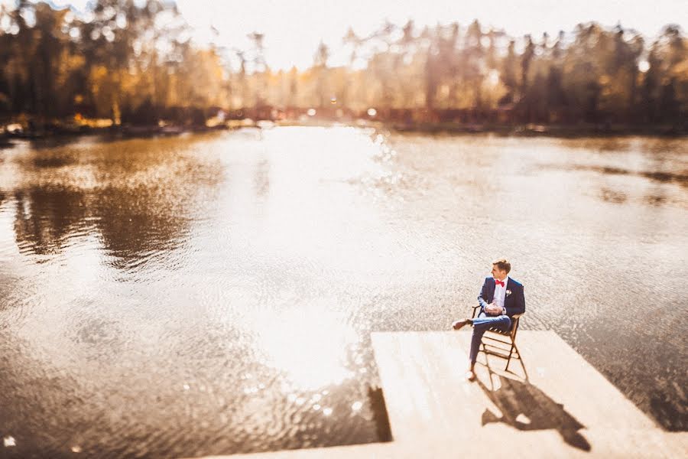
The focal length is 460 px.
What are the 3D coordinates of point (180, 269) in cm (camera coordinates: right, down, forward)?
(-360, 88, 1016)

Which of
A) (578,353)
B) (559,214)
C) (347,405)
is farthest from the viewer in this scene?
(559,214)

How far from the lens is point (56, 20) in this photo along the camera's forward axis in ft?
201

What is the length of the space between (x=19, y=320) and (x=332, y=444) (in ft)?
20.0

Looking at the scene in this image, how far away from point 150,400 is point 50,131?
56.8 metres

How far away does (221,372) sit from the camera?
6258 millimetres

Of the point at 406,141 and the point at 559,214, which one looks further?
the point at 406,141

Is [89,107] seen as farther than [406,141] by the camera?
Yes

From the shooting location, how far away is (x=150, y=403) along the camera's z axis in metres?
5.63

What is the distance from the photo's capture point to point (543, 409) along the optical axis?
207 inches

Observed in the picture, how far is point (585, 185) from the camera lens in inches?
889

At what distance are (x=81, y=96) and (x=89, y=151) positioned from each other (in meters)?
34.5

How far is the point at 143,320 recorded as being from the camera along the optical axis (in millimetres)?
7781

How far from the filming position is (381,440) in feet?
16.6

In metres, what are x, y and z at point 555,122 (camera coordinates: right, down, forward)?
(33.10, -16.70, 72.44)

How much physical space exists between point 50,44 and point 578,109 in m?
74.2

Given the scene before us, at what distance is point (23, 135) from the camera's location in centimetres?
4759

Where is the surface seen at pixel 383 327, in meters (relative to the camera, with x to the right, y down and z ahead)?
(0.64, 1.60, 7.55)

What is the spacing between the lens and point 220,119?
252 ft

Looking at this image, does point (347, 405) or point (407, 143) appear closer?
point (347, 405)

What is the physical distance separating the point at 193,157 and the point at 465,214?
21.8 metres

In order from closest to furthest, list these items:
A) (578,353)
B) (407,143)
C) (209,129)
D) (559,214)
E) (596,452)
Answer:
(596,452) → (578,353) → (559,214) → (407,143) → (209,129)

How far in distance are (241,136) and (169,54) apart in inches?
958
